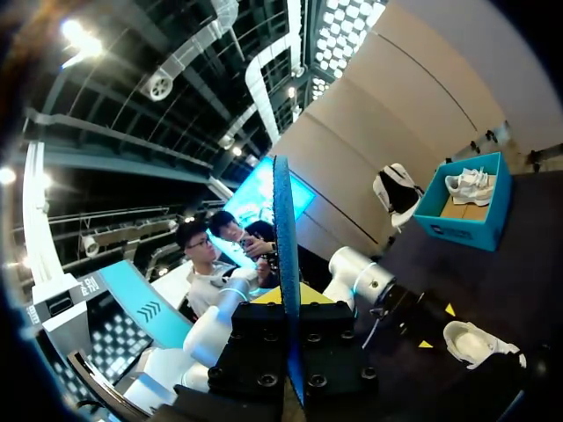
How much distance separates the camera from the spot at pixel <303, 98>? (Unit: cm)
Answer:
653.4 cm.
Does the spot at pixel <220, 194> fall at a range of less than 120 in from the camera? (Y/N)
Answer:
N.
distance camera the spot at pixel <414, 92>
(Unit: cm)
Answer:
143.9 cm.
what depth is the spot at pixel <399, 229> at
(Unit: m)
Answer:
1.686 m.
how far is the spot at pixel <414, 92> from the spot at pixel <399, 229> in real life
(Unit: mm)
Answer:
1607 mm.
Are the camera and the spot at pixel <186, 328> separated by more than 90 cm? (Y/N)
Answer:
Y.
